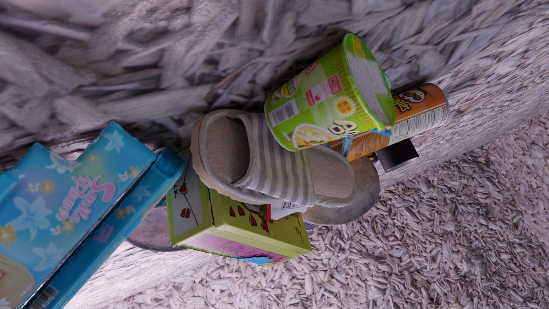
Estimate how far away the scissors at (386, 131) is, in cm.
53.6
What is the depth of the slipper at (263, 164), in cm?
46.7
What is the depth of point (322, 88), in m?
0.354
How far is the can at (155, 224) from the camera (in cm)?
56.7
